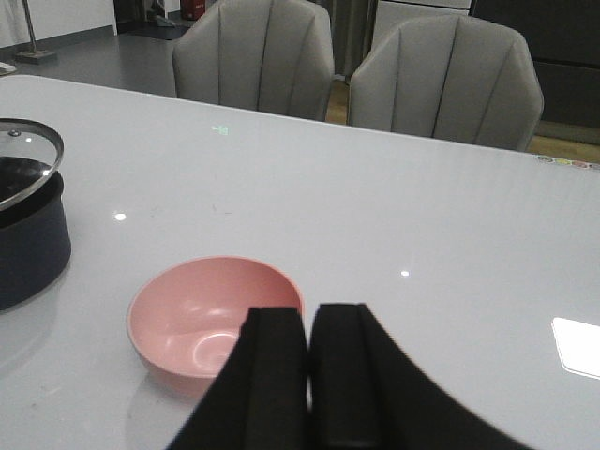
Using depth, how far is the spot at pixel (266,310) from the spot at pixel (89,113)? I need it in cm.
=> Just about 87.8cm.
Range to the spot at pixel (146,120)? I need it in cm.
=> I'd say 86.4cm.
How far from the camera would you say the spot at pixel (114,313) is? I need it in cm.
=> About 43.5cm.
What's the camera's distance to the spot at pixel (180,68)? I need it in cm.
=> It's 137.4cm away.
